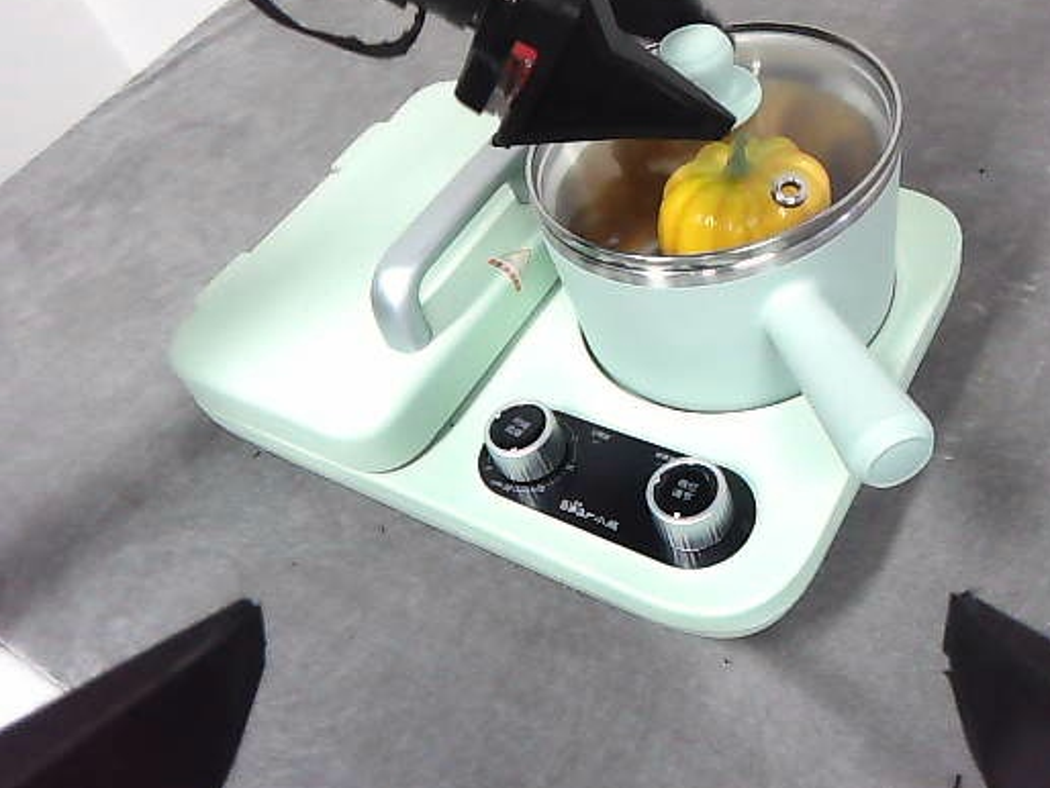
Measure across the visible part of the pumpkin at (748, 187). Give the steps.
True size ~ 8.2 cm
Endpoints: (655, 222), (820, 161)
Size in the image = sqrt((820 - 655)**2 + (222 - 161)**2) = 176 px
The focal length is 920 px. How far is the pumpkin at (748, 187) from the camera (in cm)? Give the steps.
Depth = focal length * true size / size in the image = 920 * 8.2 / 176 = 42.9 cm
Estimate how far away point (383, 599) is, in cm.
45.8
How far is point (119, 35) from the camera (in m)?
1.443
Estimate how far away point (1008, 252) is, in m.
0.498
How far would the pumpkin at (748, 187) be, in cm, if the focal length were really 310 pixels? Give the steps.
Depth = focal length * true size / size in the image = 310 * 8.2 / 176 = 14.4 cm
